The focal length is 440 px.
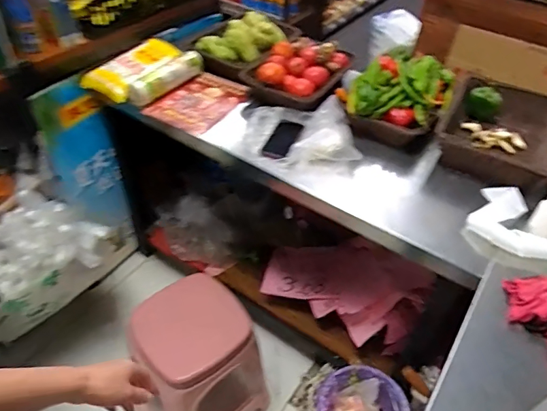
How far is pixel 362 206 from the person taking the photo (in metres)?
1.092

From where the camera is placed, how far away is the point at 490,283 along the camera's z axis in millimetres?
873

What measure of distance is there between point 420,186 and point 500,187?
0.186m

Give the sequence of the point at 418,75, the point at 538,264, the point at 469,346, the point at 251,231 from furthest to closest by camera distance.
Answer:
the point at 251,231
the point at 418,75
the point at 538,264
the point at 469,346

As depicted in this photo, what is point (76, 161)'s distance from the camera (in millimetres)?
1480

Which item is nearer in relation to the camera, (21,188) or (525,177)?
(525,177)

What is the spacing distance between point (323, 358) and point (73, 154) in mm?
1085

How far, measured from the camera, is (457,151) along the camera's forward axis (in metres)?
1.096

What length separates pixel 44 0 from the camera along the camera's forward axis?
1.249 meters

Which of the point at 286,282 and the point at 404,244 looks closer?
the point at 404,244

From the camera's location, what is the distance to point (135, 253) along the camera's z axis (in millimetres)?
1925

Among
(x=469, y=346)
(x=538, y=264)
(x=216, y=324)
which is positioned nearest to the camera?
(x=469, y=346)

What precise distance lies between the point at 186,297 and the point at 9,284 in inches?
20.02

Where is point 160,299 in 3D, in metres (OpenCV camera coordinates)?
(-0.373, 0.310, 1.488)

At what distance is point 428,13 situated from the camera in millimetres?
2487

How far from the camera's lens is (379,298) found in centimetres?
136.5

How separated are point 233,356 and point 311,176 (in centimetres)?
50.4

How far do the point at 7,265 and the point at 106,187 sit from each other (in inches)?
17.98

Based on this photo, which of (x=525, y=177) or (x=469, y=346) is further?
(x=525, y=177)

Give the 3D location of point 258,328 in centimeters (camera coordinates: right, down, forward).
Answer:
(-5.4, 45.8, 166.5)

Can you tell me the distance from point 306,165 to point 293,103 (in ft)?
0.848

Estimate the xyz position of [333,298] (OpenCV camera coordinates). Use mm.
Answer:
(198, 305, 1457)

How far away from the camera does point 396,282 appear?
138.7cm
